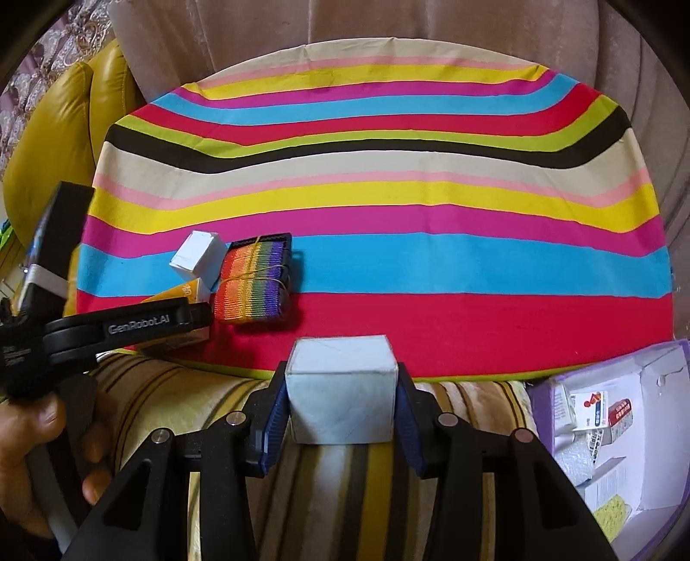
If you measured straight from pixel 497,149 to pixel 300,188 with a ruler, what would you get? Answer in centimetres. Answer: 29.9 centimetres
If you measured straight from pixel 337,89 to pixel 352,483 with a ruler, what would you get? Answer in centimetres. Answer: 58.8 centimetres
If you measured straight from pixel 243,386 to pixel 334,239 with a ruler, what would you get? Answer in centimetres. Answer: 14.7 centimetres
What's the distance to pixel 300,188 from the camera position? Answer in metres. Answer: 0.288 metres
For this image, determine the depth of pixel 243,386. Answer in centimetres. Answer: 15.3 centimetres
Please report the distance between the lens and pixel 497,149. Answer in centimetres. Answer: 30.2 centimetres
